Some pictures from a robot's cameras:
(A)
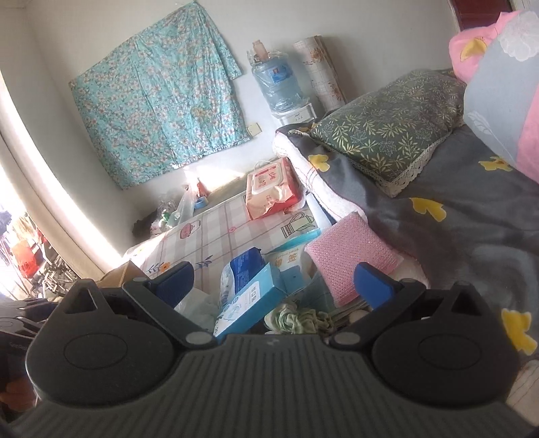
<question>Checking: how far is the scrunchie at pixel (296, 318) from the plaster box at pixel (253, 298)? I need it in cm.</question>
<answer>approx. 7 cm</answer>
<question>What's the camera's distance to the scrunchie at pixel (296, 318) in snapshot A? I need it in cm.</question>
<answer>approx. 24 cm</answer>
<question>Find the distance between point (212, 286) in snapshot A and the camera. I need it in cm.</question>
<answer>approx. 48 cm</answer>
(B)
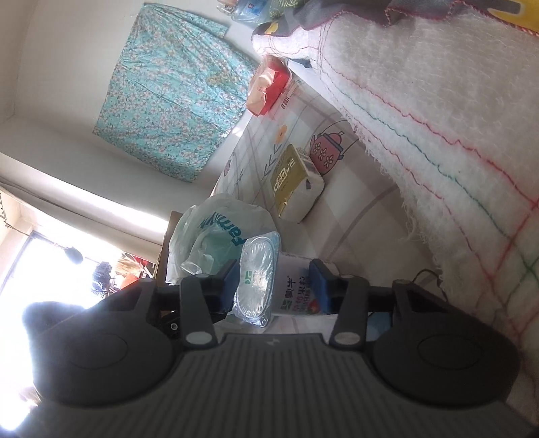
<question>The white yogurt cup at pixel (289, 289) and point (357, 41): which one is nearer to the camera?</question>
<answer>the white yogurt cup at pixel (289, 289)</answer>
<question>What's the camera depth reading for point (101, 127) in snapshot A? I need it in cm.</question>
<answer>approx. 163 cm</answer>
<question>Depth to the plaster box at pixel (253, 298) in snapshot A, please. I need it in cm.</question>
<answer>approx. 29 cm</answer>
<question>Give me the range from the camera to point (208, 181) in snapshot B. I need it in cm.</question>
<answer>approx. 229 cm</answer>
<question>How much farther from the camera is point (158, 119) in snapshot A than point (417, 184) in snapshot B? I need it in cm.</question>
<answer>164 cm</answer>
